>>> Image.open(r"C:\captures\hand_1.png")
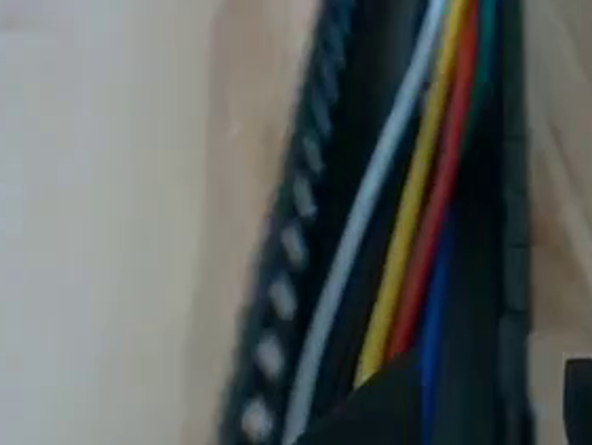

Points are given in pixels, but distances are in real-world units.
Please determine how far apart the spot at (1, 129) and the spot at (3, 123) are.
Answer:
0.1 inches.
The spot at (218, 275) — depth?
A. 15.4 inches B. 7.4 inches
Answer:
B.
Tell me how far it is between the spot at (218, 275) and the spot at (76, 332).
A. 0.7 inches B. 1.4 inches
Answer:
B.
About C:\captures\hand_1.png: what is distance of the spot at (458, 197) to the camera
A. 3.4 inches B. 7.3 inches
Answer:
B.
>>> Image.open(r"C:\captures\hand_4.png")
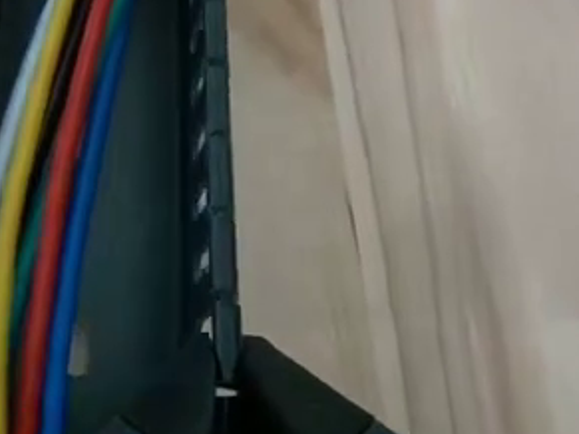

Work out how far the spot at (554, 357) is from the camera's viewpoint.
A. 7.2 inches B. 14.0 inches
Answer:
A.
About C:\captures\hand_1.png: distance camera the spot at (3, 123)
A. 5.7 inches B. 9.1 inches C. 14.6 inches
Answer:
B.
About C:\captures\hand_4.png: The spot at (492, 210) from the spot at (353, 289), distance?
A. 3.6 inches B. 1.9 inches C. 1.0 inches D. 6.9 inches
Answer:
B.
